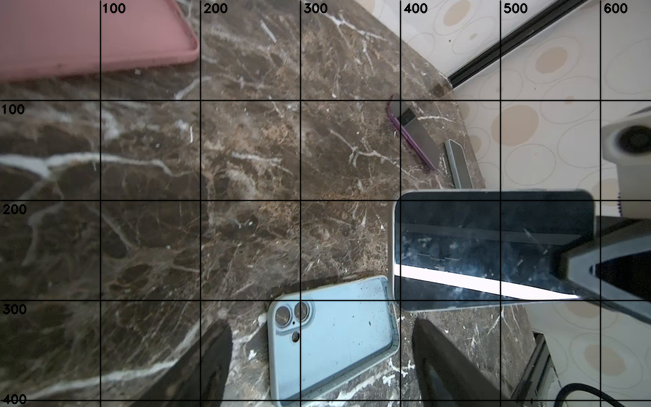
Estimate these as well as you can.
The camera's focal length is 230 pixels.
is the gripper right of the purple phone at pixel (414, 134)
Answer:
no
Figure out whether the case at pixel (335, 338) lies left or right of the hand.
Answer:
Right!
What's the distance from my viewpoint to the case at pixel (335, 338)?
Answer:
About 20.8 cm.
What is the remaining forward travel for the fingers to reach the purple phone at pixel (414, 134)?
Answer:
It's 35.7 cm.
